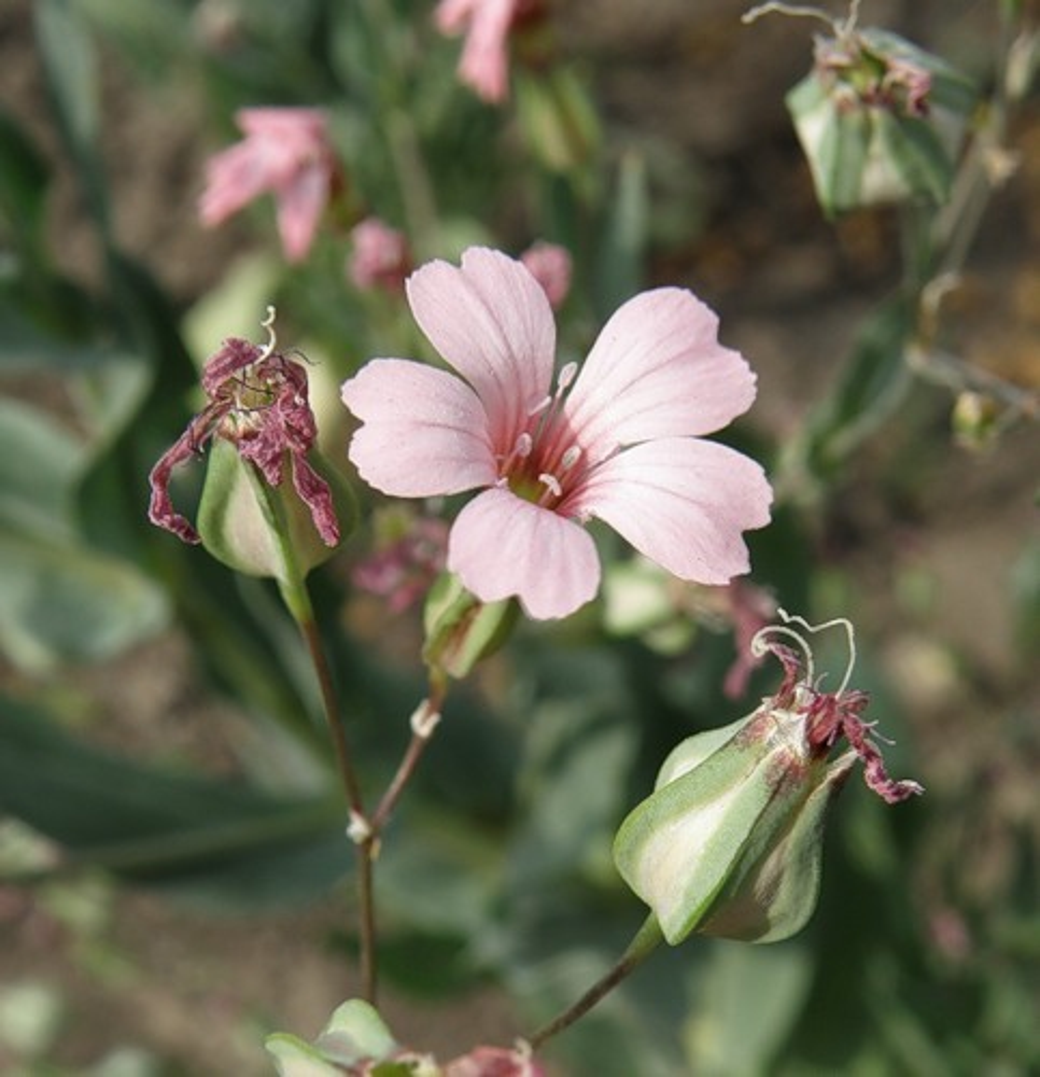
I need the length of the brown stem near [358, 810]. approximately 0.02m
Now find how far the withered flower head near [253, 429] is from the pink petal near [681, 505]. approximately 0.02m
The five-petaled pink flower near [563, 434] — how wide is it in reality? approximately 0.02m
